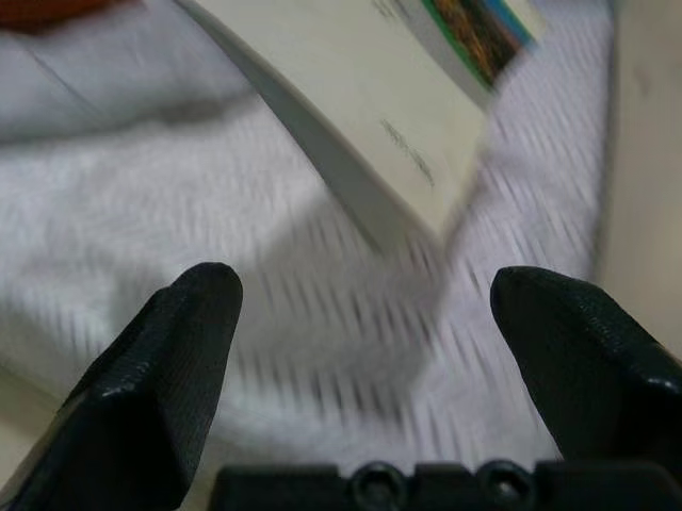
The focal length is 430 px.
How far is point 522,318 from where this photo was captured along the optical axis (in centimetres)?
9.1

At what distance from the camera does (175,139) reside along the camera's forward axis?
1.692 ft

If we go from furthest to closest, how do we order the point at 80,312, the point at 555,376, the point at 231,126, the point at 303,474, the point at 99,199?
the point at 231,126, the point at 99,199, the point at 80,312, the point at 555,376, the point at 303,474

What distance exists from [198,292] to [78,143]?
49.5 centimetres

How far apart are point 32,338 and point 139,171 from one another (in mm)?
203

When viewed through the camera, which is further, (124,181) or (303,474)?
(124,181)

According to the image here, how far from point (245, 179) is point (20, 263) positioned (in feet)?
0.769

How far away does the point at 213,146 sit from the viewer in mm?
531

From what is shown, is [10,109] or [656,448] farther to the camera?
[10,109]

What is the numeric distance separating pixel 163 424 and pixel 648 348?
0.238 feet

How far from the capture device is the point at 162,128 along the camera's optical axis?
0.505m

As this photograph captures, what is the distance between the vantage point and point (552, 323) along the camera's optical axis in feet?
0.255

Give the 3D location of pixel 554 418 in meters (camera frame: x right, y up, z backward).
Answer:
(0.039, -0.031, -0.078)

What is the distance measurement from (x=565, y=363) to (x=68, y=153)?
0.549 metres

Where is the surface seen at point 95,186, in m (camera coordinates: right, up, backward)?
(-0.271, 0.071, -0.469)

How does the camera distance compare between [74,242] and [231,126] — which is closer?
[74,242]

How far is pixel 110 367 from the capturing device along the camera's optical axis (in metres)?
0.061

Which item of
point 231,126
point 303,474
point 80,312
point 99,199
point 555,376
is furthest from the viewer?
point 231,126

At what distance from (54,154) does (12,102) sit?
0.229 ft

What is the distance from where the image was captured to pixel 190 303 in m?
0.078

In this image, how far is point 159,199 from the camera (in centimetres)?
46.4

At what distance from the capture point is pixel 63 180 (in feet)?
1.546

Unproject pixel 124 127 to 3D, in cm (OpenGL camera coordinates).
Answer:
(-24.9, 14.2, -48.8)
